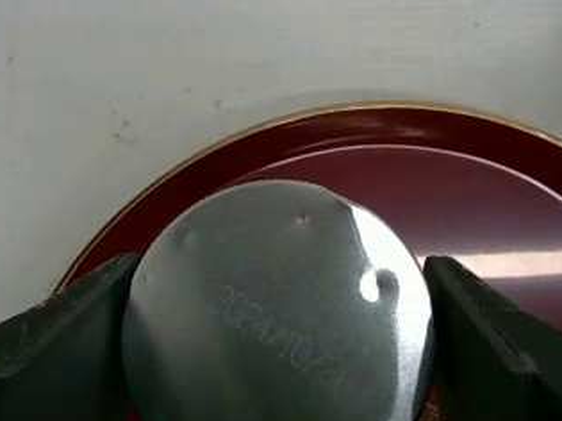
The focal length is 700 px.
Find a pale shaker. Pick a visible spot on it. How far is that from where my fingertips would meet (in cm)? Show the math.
Where the fingertips would meet: at (284, 273), depth: about 14.9 cm
Pale shaker: at (277, 354), depth: about 12.4 cm
Forward = object depth - fingertip depth = 12.4 - 14.9 = -2.5 cm
Right of the fingertips: about 0.0 cm
Down from the fingertips: about 1.2 cm
Distance = sqrt(forward^2 + right^2 + down^2) = sqrt((-2.5)^2 + 0.0^2 + 1.2^2) = 2.8 cm
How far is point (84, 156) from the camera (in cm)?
29.4
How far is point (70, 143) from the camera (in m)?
0.294
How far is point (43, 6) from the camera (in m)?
0.307
